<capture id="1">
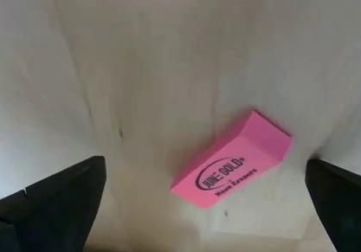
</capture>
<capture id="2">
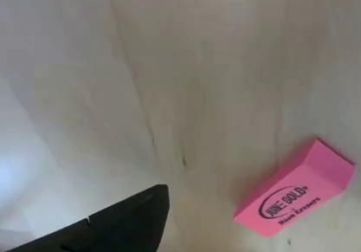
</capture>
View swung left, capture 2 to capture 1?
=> no
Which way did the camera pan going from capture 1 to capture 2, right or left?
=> left
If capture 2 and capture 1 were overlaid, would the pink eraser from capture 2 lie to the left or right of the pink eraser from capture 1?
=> right
